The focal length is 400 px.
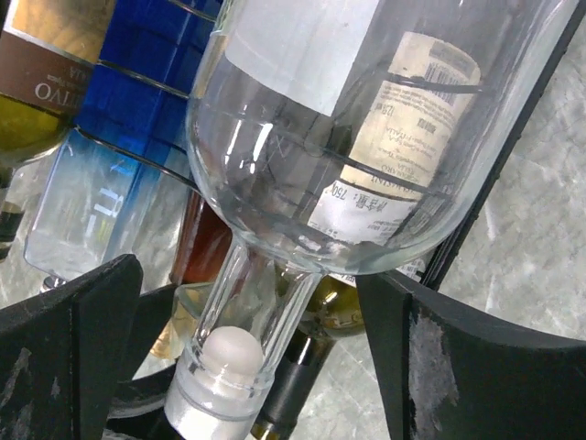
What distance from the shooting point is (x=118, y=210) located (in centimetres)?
27.8

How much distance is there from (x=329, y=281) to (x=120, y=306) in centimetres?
11.7

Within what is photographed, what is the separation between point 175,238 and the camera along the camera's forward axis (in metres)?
0.33

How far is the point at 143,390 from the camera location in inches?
6.03

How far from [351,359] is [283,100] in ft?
0.74

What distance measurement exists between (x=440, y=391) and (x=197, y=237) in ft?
0.66

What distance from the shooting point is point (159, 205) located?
338mm

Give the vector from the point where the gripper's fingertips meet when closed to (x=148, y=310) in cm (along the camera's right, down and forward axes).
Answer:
(-7.5, 3.9, 9.7)

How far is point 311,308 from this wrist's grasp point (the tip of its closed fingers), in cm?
8.8

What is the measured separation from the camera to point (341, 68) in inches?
4.12

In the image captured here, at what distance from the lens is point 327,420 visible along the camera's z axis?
293 mm

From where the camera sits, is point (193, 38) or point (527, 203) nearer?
point (527, 203)

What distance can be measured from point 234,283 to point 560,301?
0.21 metres

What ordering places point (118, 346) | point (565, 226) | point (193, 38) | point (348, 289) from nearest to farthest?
point (118, 346) < point (348, 289) < point (565, 226) < point (193, 38)

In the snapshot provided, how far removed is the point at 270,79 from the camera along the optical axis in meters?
0.11

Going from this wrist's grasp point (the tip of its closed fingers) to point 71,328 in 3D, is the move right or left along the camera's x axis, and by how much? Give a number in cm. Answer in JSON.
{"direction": "left", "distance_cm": 3.8}

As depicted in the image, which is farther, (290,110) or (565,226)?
(565,226)

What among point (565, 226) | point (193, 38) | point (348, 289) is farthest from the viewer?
point (193, 38)

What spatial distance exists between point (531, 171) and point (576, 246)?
50mm

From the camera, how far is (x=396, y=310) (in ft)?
0.36

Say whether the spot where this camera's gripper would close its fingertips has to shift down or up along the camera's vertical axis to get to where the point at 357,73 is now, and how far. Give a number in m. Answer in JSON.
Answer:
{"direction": "up", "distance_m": 0.056}

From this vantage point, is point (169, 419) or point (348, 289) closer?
point (169, 419)

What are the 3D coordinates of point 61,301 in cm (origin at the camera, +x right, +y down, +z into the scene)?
(-5.8, 2.0, 9.4)

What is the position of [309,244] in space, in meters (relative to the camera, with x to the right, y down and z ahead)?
(0.004, 0.007, 0.116)

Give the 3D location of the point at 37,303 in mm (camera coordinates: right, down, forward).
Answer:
(-63, 21, 93)

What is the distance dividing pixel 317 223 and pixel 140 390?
4.03 inches

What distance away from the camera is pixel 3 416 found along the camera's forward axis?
0.227 feet
